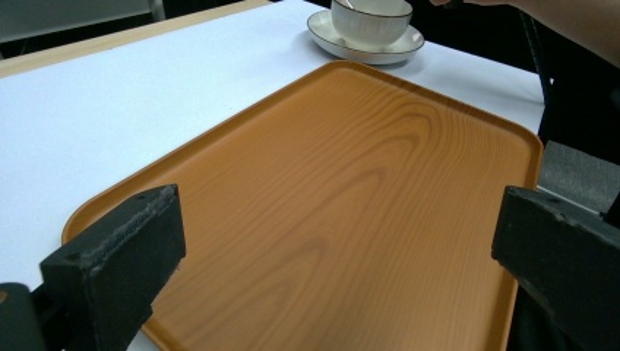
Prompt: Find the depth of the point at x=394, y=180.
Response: 28.6 centimetres

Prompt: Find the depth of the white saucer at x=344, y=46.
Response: 43.4 centimetres

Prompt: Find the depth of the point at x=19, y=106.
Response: 30.9 centimetres

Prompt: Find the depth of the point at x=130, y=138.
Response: 29.3 centimetres

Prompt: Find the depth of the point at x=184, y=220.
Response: 23.2 centimetres

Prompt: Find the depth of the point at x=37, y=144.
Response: 27.4 centimetres

